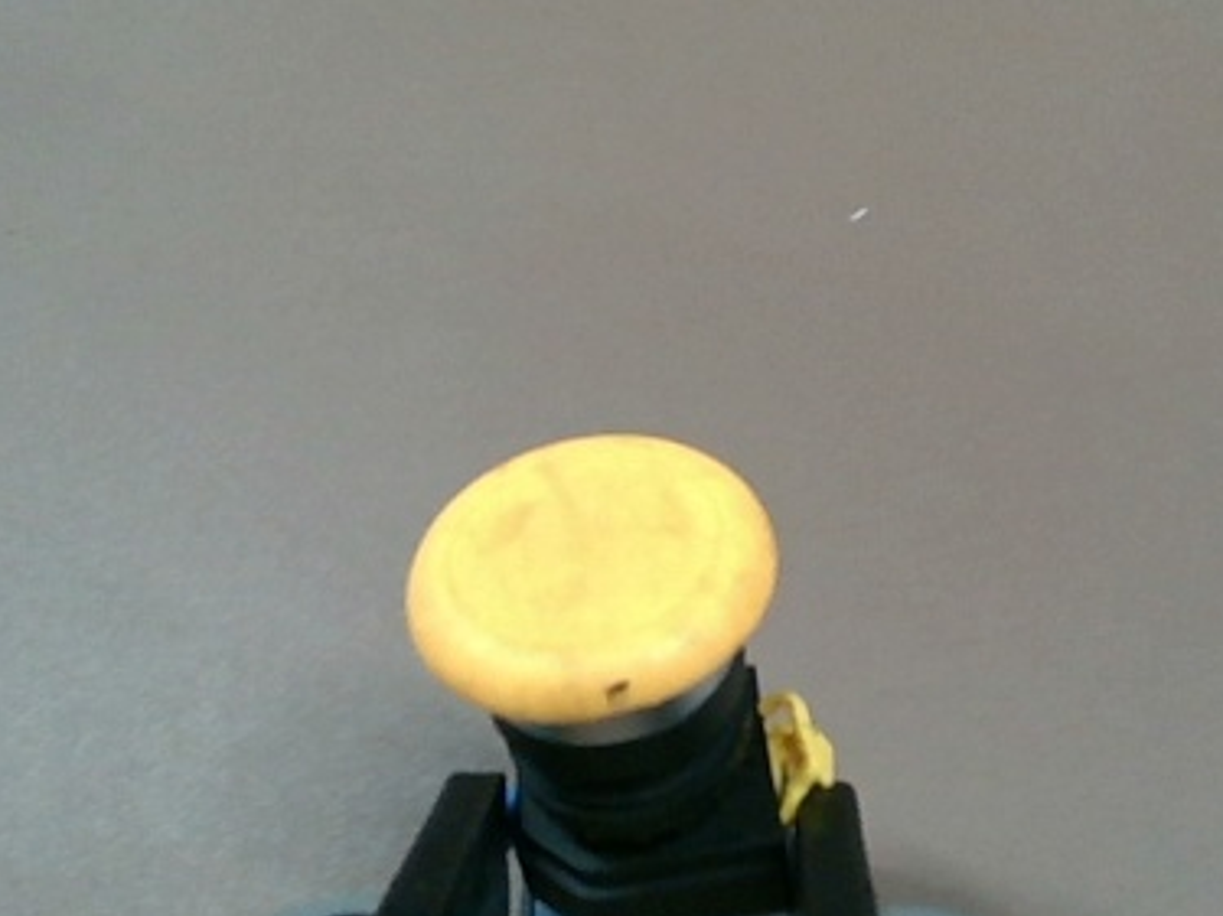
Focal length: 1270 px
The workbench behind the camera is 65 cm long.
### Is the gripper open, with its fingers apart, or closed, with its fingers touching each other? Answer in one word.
Open

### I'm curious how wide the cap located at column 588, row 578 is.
~3.7 centimeters

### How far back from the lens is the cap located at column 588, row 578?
~12.3 centimeters

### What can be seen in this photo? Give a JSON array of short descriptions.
["rounded yellow-orange knob or cap", "black body below the knob", "small yellow piece at the side", "dark gripper fingers", "small white speck", "plain grey surface"]

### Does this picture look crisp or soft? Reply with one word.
Soft

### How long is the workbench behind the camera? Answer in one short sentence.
The workbench is 65 cm long.

